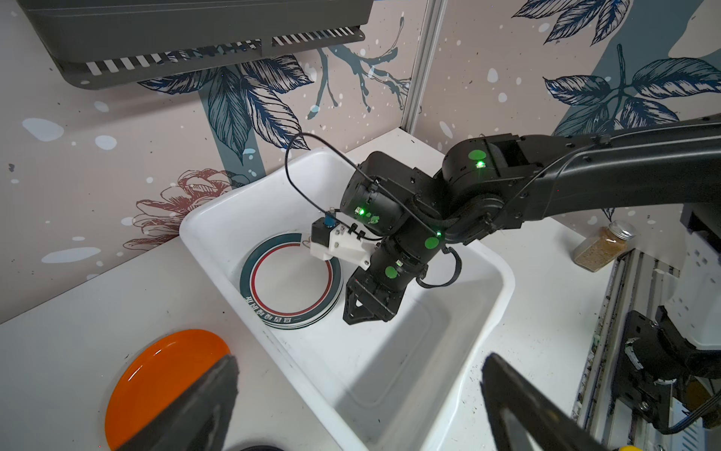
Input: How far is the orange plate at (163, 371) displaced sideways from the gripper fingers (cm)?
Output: Left 28.1cm
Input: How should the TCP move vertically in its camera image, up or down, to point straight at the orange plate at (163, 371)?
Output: Down
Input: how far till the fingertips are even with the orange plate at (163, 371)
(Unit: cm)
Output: Around 18.0cm
